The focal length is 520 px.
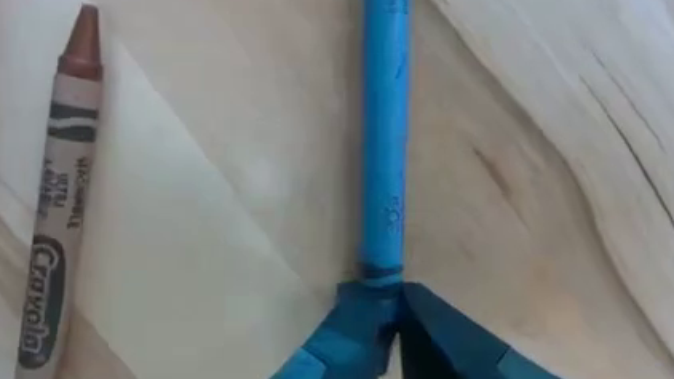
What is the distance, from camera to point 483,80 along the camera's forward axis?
8.2 cm

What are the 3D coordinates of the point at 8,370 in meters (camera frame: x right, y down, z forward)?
(-0.060, 0.033, 0.094)

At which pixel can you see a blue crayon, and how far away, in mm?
(384,98), 79 mm

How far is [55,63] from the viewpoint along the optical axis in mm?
84

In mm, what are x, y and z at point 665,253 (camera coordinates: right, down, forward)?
(56, 11, 85)

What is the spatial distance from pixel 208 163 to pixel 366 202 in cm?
2.7

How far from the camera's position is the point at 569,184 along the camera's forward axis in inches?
3.30

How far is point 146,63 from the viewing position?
0.272 feet

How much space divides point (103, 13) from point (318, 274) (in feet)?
0.175

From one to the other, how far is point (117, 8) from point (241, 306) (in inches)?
2.03

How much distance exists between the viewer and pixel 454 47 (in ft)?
0.265

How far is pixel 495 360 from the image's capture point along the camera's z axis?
0.225 ft

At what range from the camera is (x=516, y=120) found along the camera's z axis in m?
0.083

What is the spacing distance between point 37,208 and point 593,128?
0.092m

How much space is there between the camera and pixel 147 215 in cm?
8.7
